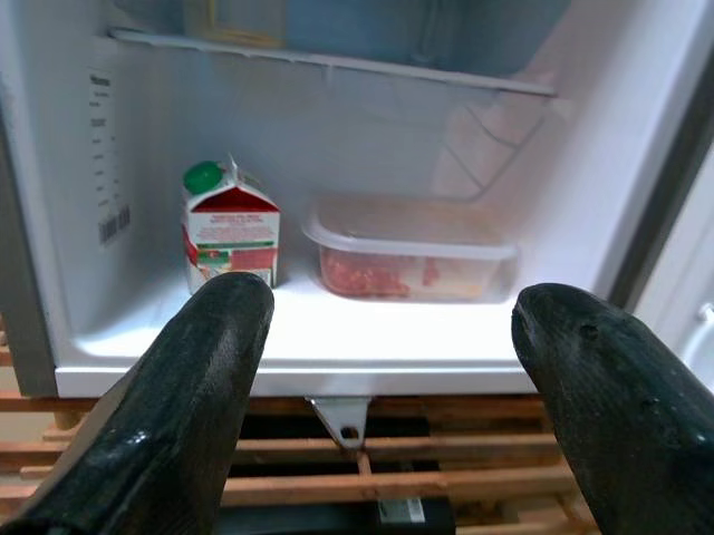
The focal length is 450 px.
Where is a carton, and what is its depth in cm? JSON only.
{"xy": [229, 229], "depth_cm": 33.6}
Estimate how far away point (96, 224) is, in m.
0.295
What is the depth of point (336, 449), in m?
0.300
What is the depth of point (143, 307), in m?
0.321
